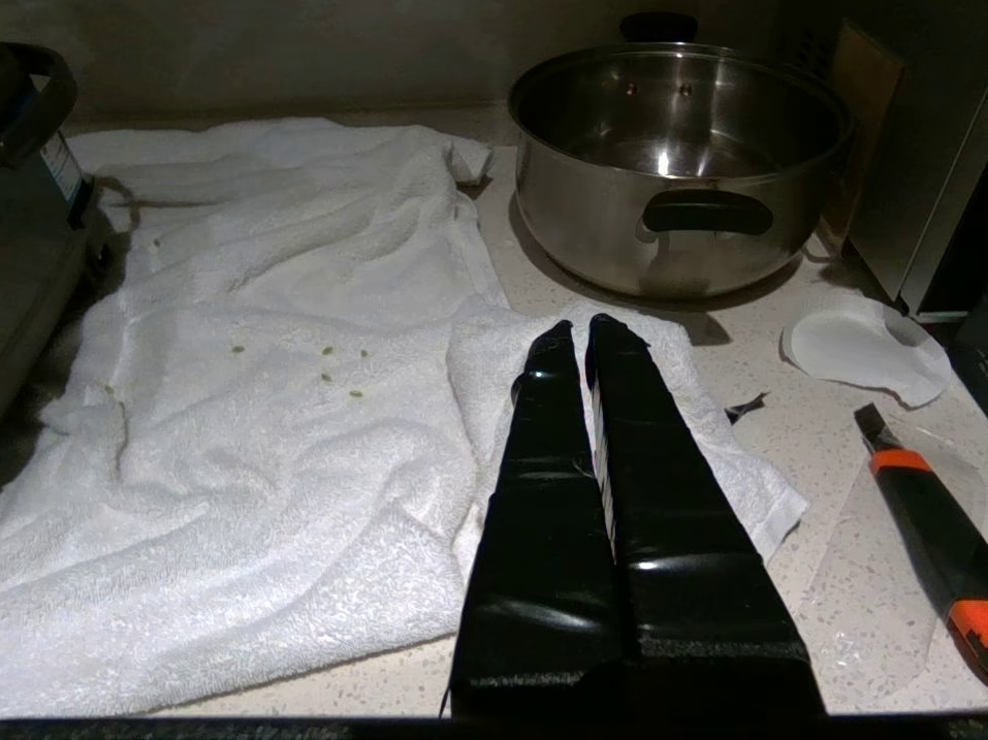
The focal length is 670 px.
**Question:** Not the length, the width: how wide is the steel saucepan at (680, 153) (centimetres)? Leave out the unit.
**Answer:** 21.9

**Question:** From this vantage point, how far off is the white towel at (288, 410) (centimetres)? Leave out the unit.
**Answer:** 42.0

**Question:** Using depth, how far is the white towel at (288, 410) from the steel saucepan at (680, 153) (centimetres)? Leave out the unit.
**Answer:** 40.2

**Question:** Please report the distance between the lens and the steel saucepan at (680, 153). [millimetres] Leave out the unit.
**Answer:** 598

